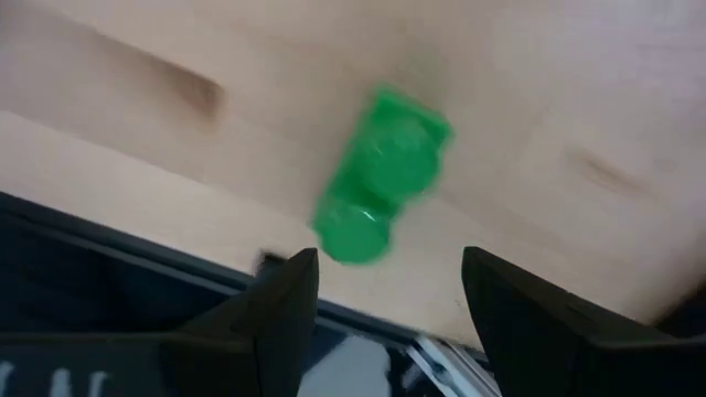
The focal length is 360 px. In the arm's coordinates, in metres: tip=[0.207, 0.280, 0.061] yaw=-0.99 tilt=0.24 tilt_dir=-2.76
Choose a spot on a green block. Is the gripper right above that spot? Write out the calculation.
Green block: at (391, 164)
Spot straight below the gripper: (387, 212)
Offset right in the picture: about 0.000 m
Offset up in the picture: about 0.020 m
Picture right, in the arm's axes = (cos(yaw), sin(yaw)) = (cos(-0.99), sin(-0.99)) = (0.549, -0.836)
Picture up, in the arm's axes = (-sin(yaw), cos(yaw)) = (0.836, 0.549)
Move = offset right * picture right + offset up * picture up = 0.000 * (0.549, -0.836) + 0.020 * (0.836, 0.549) = (0.017, 0.011) m
Goal = tip + move = (0.207, 0.280) + (0.017, 0.011) = (0.224, 0.291) m
Distance to move = sqrt(0.017^2 + 0.011^2) = 0.02025 m
Lined up (within 0.02 m)? 0.02025 >= 0.02, so no
